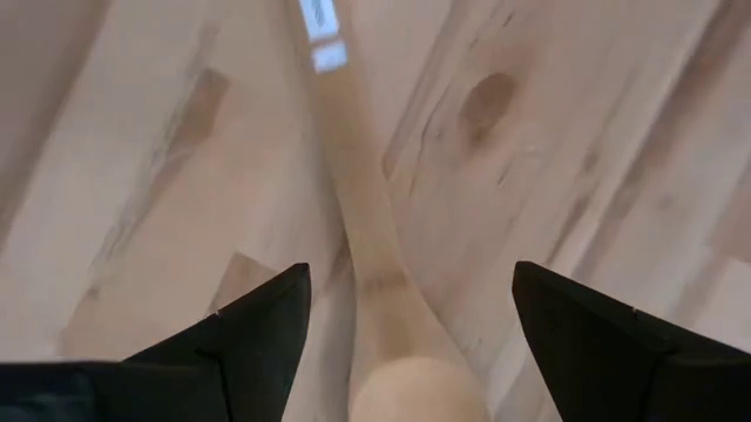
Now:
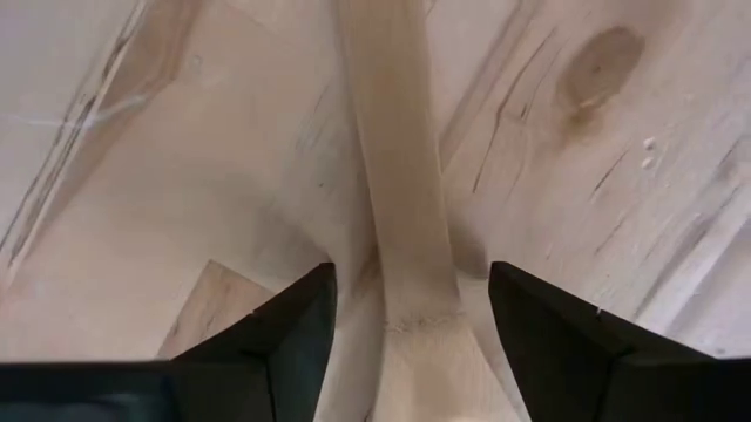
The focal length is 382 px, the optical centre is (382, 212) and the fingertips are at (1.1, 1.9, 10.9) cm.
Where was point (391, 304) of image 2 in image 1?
[359, 274]
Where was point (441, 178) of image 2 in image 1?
[387, 184]
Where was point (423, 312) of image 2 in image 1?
[381, 278]
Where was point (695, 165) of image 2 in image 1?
[567, 161]
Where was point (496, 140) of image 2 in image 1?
[423, 153]
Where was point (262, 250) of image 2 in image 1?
[270, 243]
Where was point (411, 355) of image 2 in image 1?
[375, 309]
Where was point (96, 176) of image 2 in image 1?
[161, 200]
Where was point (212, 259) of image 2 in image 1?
[237, 251]
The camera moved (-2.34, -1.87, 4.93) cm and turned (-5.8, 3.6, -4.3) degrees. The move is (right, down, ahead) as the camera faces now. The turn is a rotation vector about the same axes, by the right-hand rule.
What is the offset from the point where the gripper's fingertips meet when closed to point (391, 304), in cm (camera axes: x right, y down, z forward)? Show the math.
Same point in image 1: (359, 274)
Lens distortion: small
With the camera's turn undone = (359, 274) rotated by (5.8, -3.6, 4.3) degrees = (332, 232)
Parallax in y = 232 - 304 = -72 px
Pixels from centre = 232 - 212 = 20 px
Depth = (focal length * move down - pixels from centre * move ahead) / parallax = (382 * (-1.87) - 20 * 4.93) / (-72) = (-714.34 - 98.6) / (-72) = -812.94 / (-72) = 11.3 cm
Right of the camera = (x - centre x) * depth / focal length = (391 - 382) * 11.3 / 382 = 0.3 cm
Down from the camera = (y - centre y) * depth / focal length = (304 - 212) * 11.3 / 382 = 2.7 cm
Offset = (right, down, depth) - fingertips = (0.3, 2.7, 11.3) - (1.1, 1.9, 10.9) = (-0.8, 0.8, 0.4) cm
Between the fingers? yes
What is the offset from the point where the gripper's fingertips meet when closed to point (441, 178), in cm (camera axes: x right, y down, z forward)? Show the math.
Same point in image 1: (387, 184)
Lens distortion: small
With the camera's turn undone = (387, 184) rotated by (5.8, -3.6, 4.3) degrees = (366, 144)
Parallax in x = 366 - 441 = -75 px
Pixels from centre = 366 - 382 = -16 px
Depth = (focal length * move right - pixels from centre * move ahead) / parallax = (382 * (-2.34) - (-16) * 4.93) / (-75) = (-893.88 - (-78.88)) / (-75) = -815 / (-75) = 10.9 cm
Right of the camera = (x - centre x) * depth / focal length = (441 - 382) * 10.9 / 382 = 1.7 cm
Down from the camera = (y - centre y) * depth / focal length = (178 - 212) * 10.9 / 382 = -1.0 cm
Offset = (right, down, depth) - fingertips = (1.7, -1.0, 10.9) - (1.1, 1.9, 10.9) = (0.6, -2.9, 0.0) cm
Between the fingers? no
